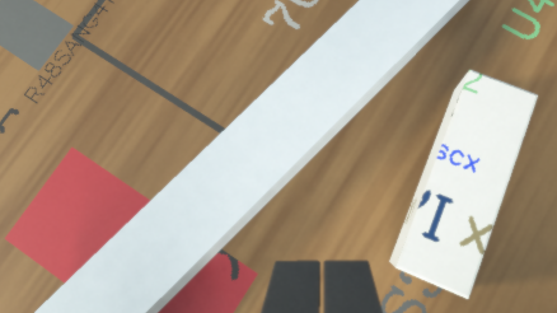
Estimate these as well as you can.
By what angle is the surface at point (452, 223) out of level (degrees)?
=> approx. 0°
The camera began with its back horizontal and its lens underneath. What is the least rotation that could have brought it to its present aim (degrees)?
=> approx. 11°
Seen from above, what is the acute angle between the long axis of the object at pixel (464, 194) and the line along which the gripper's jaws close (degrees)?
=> approx. 67°
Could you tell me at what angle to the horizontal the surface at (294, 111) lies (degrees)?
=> approx. 0°
